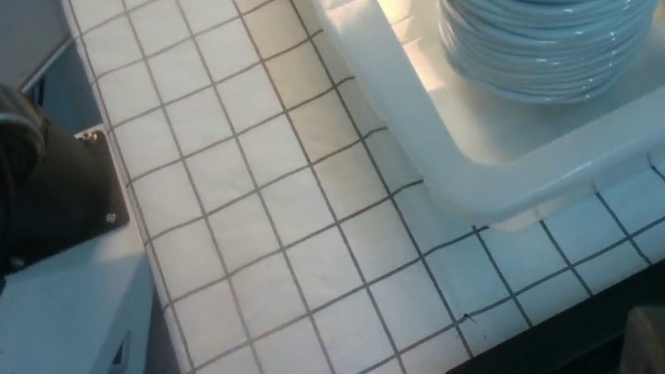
Pick the farther one: the spot at pixel (115, 47) or the spot at pixel (525, 74).
The spot at pixel (115, 47).

Quick check: how far is the spot at pixel (456, 333) from the spot at pixel (115, 47)?
338mm.

Can you tell if the spot at pixel (200, 166) is closer to the camera than the spot at pixel (627, 273)?
No.

Which is at less depth: the spot at pixel (456, 333) or the spot at pixel (0, 370)?
The spot at pixel (456, 333).

